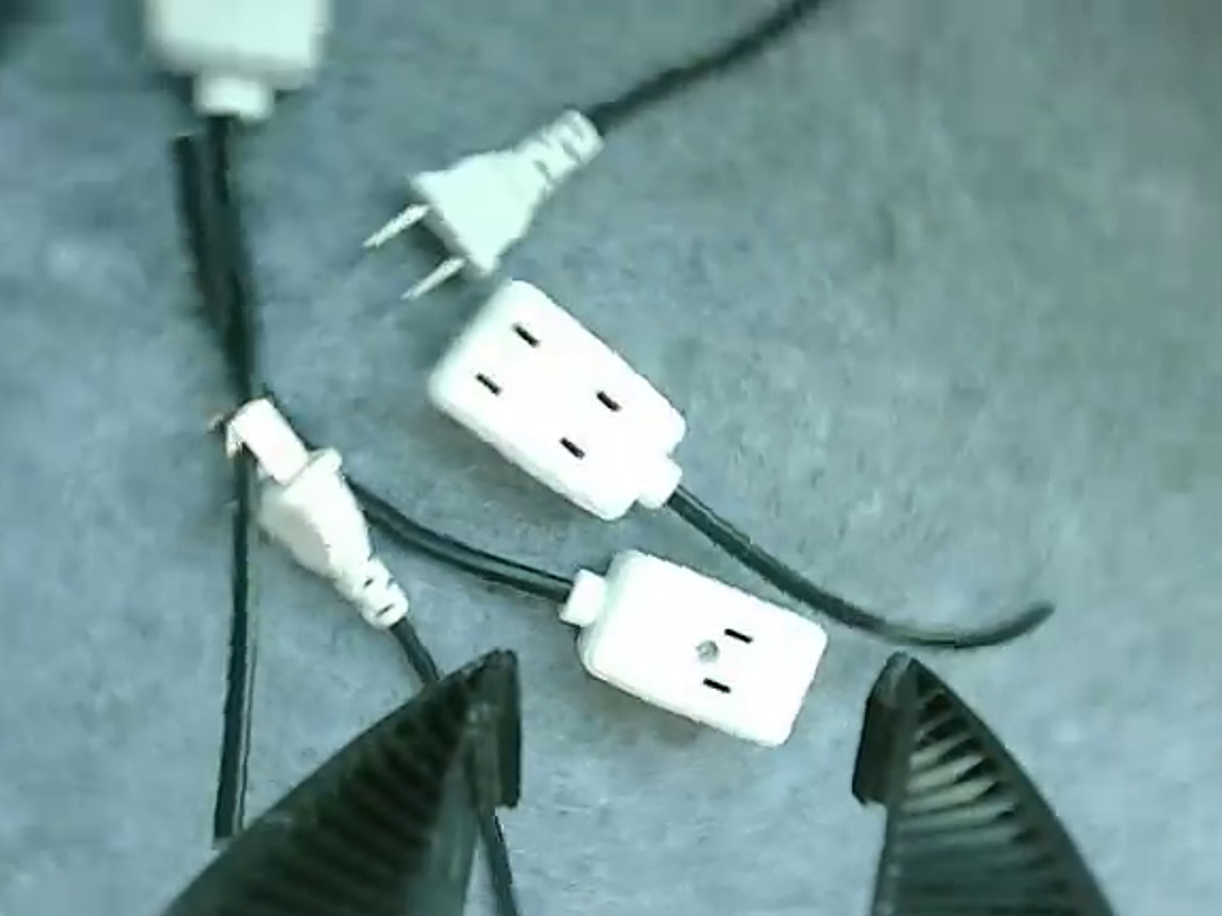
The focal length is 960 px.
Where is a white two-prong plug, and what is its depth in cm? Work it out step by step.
Location: (309, 504)
Endpoints: (257, 401), (355, 606)
Span in pixels = √((355 - 257)² + (606 - 401)²) = 227 px
Real span ≈ 4.7 cm
Distance from the camera = focal length × real span / span in pixels = 960 × 4.7 / 227 = 19.9 cm
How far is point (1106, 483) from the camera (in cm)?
25.4
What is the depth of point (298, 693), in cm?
20.6
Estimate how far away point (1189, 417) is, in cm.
26.0
